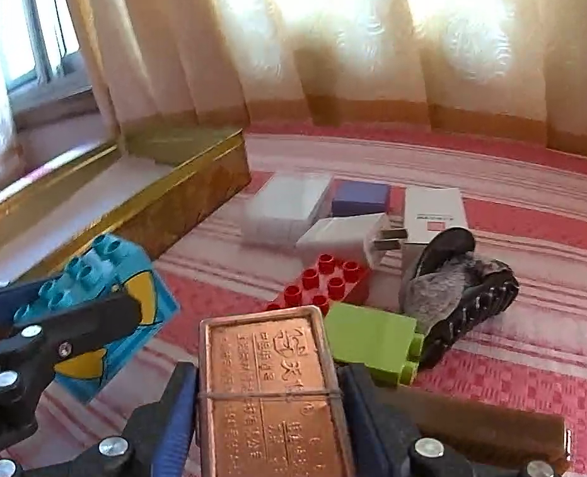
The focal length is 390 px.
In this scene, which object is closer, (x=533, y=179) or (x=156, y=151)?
(x=533, y=179)

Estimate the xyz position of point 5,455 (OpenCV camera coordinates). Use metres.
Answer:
(-0.142, 0.105, 0.129)

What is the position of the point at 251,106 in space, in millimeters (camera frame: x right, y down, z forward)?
(-58, -189, 531)

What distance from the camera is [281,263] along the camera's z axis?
24.9 centimetres

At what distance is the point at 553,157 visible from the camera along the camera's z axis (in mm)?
366

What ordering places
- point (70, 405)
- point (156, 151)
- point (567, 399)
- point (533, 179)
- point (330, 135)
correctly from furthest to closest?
point (330, 135) → point (156, 151) → point (533, 179) → point (70, 405) → point (567, 399)

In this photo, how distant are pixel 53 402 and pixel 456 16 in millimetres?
503

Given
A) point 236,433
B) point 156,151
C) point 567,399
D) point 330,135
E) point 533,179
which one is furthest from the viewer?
point 330,135

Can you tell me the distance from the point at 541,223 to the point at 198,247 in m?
0.265

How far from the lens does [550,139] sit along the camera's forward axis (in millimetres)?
388

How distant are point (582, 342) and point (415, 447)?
0.508ft

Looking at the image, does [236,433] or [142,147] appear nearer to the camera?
[236,433]

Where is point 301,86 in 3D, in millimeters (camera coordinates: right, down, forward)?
(13, -206, 498)

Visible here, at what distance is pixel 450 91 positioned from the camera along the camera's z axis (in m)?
0.419

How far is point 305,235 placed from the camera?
23.5 centimetres

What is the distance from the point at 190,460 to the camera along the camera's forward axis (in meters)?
0.136

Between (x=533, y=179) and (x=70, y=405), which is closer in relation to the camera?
(x=70, y=405)

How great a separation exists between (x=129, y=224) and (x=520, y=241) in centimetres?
27.0

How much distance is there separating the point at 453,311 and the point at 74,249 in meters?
0.210

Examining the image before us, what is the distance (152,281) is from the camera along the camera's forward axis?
0.499 ft

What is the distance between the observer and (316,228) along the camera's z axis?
239mm

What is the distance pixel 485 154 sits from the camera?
380 millimetres

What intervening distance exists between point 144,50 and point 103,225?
1.417 ft
